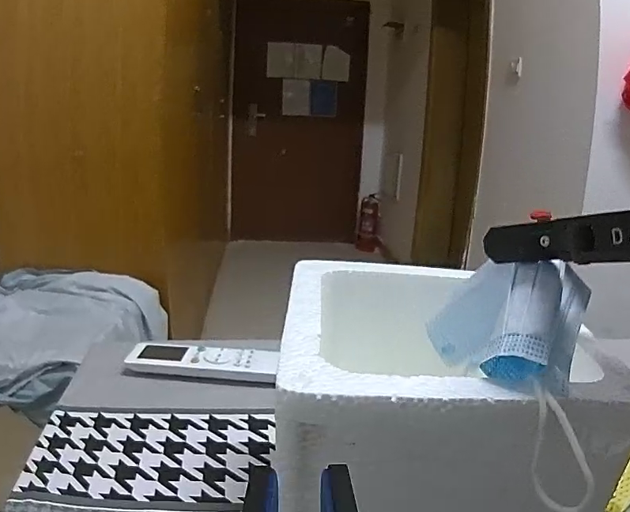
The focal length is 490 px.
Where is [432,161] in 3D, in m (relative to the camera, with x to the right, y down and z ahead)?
(0.703, -0.586, 2.854)

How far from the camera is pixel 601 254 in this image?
15.5 centimetres

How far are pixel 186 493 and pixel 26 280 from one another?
1.280m

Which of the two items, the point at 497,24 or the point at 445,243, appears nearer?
the point at 497,24

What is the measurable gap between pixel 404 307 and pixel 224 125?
321.0cm

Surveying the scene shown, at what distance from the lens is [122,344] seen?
54.3 cm

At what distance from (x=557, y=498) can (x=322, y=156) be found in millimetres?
3823

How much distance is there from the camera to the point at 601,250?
0.155 metres

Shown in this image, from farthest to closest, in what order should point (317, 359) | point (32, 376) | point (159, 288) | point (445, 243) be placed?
point (445, 243) > point (159, 288) > point (32, 376) > point (317, 359)

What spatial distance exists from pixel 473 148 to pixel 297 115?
5.985 feet

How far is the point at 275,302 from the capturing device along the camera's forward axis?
108.90 inches

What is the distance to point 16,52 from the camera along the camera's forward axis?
1176 mm

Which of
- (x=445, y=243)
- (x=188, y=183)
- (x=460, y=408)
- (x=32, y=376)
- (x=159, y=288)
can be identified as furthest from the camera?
(x=445, y=243)

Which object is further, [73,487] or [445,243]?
[445,243]

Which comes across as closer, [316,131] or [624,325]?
[624,325]

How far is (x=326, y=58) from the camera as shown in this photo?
3.680m

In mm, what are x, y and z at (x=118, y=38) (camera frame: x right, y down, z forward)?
(-538, -647, 1215)

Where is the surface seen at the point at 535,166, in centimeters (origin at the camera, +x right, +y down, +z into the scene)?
(81.0, -36.2, 166.4)

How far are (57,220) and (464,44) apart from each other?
7.778 feet

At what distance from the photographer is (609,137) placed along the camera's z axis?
131.2cm

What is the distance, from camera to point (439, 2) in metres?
2.568

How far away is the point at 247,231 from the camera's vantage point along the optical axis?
400.6cm

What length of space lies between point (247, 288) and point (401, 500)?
2784 mm
